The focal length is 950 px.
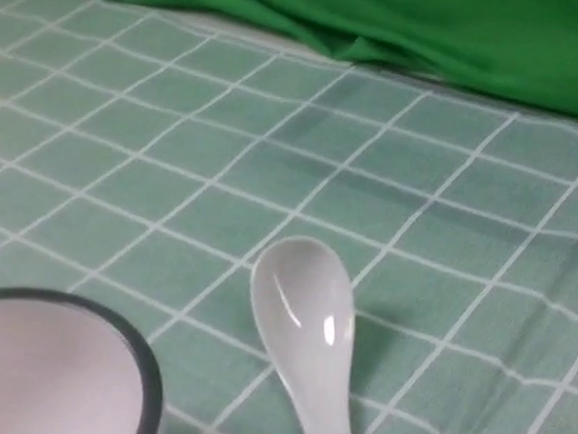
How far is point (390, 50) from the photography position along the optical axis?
20.25 inches

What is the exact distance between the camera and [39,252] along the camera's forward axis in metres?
0.410

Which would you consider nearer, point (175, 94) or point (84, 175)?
point (84, 175)

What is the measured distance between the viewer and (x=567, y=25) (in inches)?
17.83

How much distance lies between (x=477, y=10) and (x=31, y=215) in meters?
0.238

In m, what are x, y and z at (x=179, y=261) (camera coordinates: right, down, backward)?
(-0.046, 0.019, -0.397)

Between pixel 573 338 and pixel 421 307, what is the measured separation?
0.185 ft

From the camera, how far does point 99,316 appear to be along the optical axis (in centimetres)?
29.4

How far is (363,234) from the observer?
0.400 m

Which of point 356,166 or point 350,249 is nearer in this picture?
point 350,249

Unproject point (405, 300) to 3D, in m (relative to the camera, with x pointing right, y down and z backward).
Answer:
(0.045, 0.032, -0.365)

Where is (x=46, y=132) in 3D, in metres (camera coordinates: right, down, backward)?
(-0.122, -0.043, -0.488)

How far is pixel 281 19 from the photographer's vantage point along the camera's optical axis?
54.8 centimetres

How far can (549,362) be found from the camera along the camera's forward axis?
33.0 cm

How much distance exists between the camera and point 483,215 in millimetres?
402

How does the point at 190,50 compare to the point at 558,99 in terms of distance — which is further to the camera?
the point at 190,50

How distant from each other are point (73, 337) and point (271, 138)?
0.636ft

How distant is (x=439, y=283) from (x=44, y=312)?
15.2 cm

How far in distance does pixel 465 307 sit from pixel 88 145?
0.704 ft

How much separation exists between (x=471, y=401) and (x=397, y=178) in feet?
0.446

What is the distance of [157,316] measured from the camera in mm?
370

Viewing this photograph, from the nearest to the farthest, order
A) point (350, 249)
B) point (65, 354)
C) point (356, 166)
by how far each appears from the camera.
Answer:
1. point (65, 354)
2. point (350, 249)
3. point (356, 166)

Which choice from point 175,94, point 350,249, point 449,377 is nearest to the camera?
point 449,377
